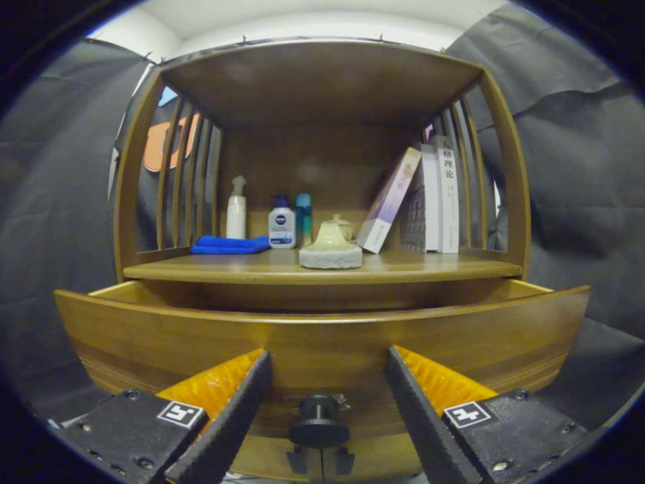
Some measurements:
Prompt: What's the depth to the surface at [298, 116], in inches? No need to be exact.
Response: 21 inches

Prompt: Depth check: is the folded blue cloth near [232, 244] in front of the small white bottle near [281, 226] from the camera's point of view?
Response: yes

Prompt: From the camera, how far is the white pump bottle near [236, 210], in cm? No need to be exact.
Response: 54 centimeters

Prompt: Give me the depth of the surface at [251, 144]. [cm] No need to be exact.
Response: 58 centimeters

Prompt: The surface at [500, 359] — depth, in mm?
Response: 139 millimeters

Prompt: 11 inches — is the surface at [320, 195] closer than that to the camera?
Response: no

